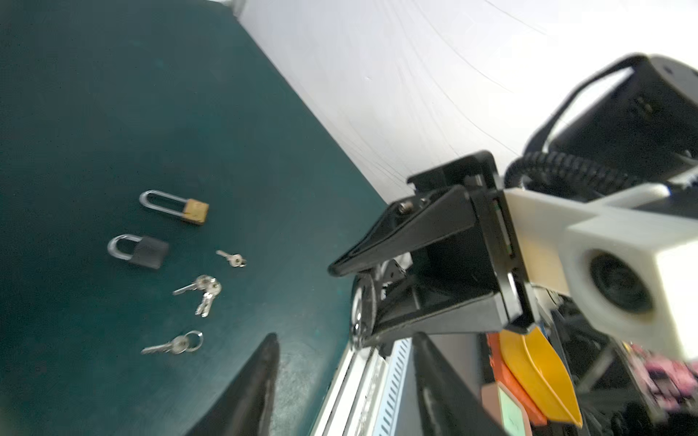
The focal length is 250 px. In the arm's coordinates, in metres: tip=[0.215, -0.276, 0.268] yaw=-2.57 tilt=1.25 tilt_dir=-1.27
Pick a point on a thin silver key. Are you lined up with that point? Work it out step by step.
Thin silver key: pixel (204, 280)
Spot straight below the gripper: (179, 398)
Error right in the picture ≈ -0.015 m, ignoring height (the point only appears right of the landing spot because of the viewpoint)
Error up in the picture ≈ 0.113 m
Picture right, in the arm's axes = (cos(yaw), sin(yaw)) = (cos(-2.57), sin(-2.57)) = (-0.841, -0.541)
Picture up, in the arm's axes = (-sin(yaw), cos(yaw)) = (0.541, -0.841)
Move = error right × picture right + error up × picture up = -0.015 × (-0.841, -0.541) + 0.113 × (0.541, -0.841) = (0.074, -0.087) m
Goal = tip + move = (0.215, -0.276) + (0.074, -0.087) = (0.289, -0.363) m
Length of the move = √(0.074² + (-0.087)²) = 0.114 m
Lined up (within 0.02 m)? 0.114 ≥ 0.02, so no
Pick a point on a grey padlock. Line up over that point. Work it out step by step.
Grey padlock: pixel (151, 250)
Spot straight below the gripper: (179, 398)
Error right in the picture ≈ -0.080 m
Error up in the picture ≈ 0.125 m
Picture right, in the arm's axes = (cos(yaw), sin(yaw)) = (cos(-2.57), sin(-2.57)) = (-0.841, -0.541)
Picture up, in the arm's axes = (-sin(yaw), cos(yaw)) = (0.541, -0.841)
Move = error right × picture right + error up × picture up = -0.080 × (-0.841, -0.541) + 0.125 × (0.541, -0.841) = (0.135, -0.062) m
Goal = tip + move = (0.215, -0.276) + (0.135, -0.062) = (0.350, -0.338) m
Length of the move = √(0.135² + (-0.062)²) = 0.149 m
Lined up before the move (within 0.02 m)? 0.149 ≥ 0.02, so no
